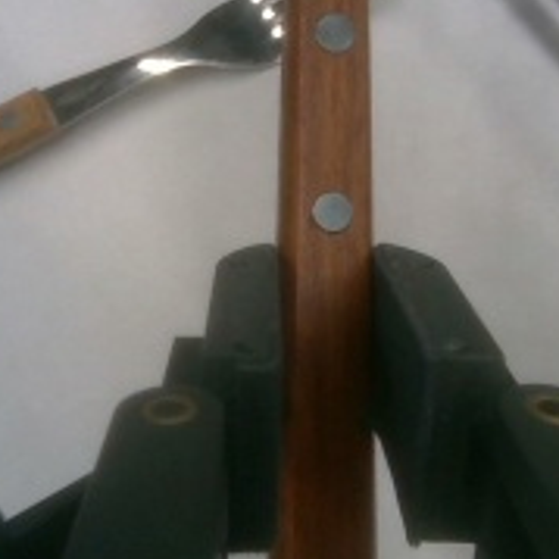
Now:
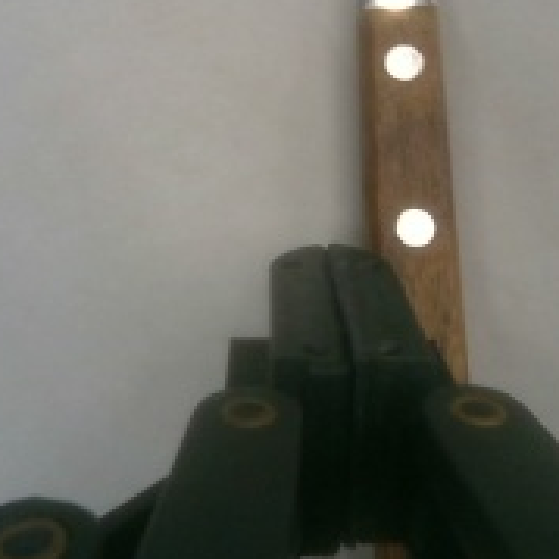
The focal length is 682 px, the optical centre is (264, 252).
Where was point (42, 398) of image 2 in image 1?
hidden
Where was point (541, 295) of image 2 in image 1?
hidden
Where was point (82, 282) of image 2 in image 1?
[80, 436]
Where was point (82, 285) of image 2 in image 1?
[80, 438]
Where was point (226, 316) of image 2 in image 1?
hidden
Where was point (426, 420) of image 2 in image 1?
on the gripper
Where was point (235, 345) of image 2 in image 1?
on the gripper
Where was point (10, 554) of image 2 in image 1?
on the gripper
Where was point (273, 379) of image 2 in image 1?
on the gripper
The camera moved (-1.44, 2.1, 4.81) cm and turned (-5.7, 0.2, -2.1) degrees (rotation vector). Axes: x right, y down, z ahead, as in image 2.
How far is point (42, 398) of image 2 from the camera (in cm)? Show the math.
Same point in image 1: hidden, so can't triangulate
Depth by eye ≈ 11.7 cm
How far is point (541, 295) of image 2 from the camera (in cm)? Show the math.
Same point in image 1: hidden, so can't triangulate
Depth by eye ≈ 11.4 cm
